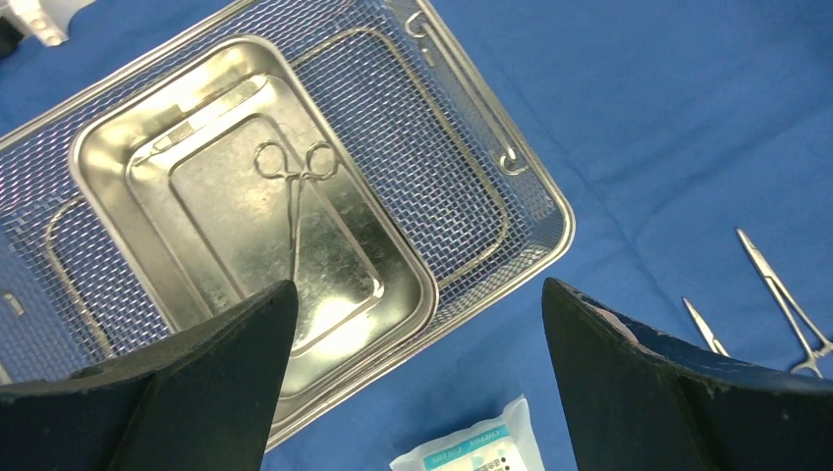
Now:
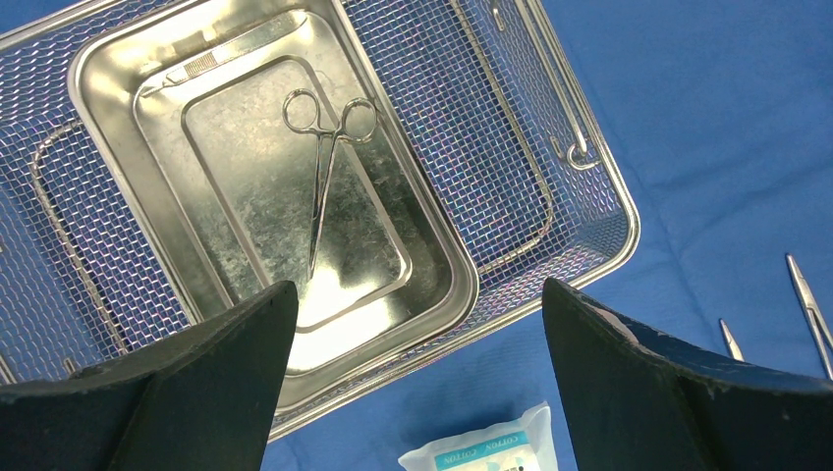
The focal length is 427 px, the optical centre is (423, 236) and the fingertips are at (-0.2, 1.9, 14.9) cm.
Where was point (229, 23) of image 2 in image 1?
[200, 94]
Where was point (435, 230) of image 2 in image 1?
[399, 248]
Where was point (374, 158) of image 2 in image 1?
[338, 191]
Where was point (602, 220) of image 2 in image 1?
[547, 218]
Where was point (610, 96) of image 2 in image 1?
[545, 108]
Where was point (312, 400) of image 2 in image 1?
[301, 413]
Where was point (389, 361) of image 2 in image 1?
[366, 368]
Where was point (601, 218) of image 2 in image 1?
[546, 216]
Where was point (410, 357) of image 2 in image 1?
[383, 361]
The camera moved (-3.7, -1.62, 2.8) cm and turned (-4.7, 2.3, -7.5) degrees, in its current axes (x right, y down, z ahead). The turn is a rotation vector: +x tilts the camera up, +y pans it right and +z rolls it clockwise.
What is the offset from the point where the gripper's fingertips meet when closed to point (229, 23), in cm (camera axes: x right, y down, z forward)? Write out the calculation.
In image 1: (200, 94)
Lens distortion: small
With the camera's turn undone = (200, 94) rotated by (4.7, -2.3, 7.5) degrees = (194, 19)
Shift in x = 194 − 229 = -35 px
Pixels from centre = 194 − 423 = -229 px
Depth = (focal length × move right − pixels from centre × move ahead) / shift = (427 × (-3.7) − (-229) × 2.8) / (-35) = (-1579.9 − (-641.2)) / (-35) = -938.7 / (-35) = 26.8 cm
Right of the camera ≈ -12.3 cm
Down from the camera ≈ -13.6 cm
Offset = (right, down, depth) − fingertips = (-12.3, -13.6, 26.8) − (-0.2, 1.9, 14.9) = (-12.1, -15.5, 11.9) cm
If I closed now, would that point be between the fingertips? no
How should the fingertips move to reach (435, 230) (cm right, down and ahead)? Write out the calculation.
In image 1: (399, 248)
Lens distortion: small
With the camera's turn undone = (399, 248) rotated by (4.7, -2.3, 7.5) degrees = (383, 209)
Shift in x = 383 − 435 = -52 px
Pixels from centre = 383 − 423 = -40 px
Depth = (focal length × move right − pixels from centre × move ahead) / shift = (427 × (-3.7) − (-40) × 2.8) / (-52) = (-1579.9 − (-112)) / (-52) = -1467.9 / (-52) = 28.2 cm
Right of the camera = (x − centre x) × depth / focal length = (435 − 423) × 28.2 / 427 = 0.8 cm
Down from the camera = (y − centre y) × depth / focal length = (230 − 236) × 28.2 / 427 = -0.4 cm
Offset = (right, down, depth) − fingertips = (0.8, -0.4, 28.2) − (-0.2, 1.9, 14.9) = (1.0, -2.3, 13.3) cm
If I closed now, would that point be between the fingertips? no
